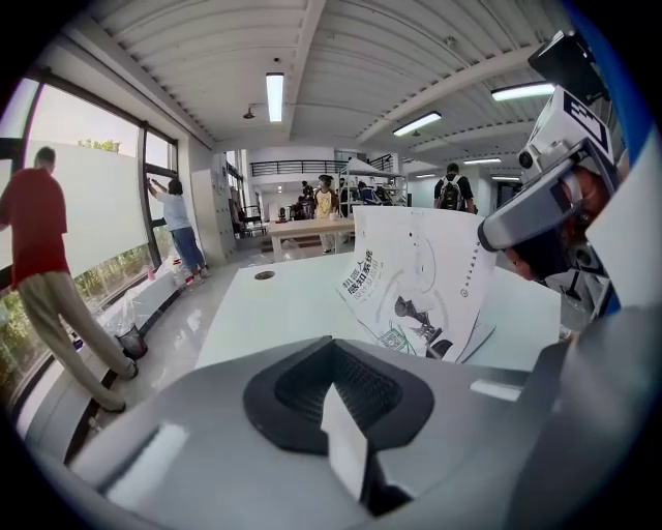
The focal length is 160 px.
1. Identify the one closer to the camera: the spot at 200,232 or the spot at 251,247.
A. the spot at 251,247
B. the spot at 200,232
B.
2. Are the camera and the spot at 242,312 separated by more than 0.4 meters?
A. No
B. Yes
A.
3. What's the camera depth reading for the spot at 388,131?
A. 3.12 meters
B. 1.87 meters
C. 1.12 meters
A.
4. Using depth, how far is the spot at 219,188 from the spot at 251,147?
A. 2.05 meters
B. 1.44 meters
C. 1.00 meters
B.
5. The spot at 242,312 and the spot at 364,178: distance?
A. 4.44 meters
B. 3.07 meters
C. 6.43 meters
A.
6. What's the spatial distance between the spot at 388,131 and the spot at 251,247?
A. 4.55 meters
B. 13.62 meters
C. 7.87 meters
A.
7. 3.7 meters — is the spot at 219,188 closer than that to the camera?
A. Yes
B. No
A.
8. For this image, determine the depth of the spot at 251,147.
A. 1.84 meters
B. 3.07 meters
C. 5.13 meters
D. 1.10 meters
B.
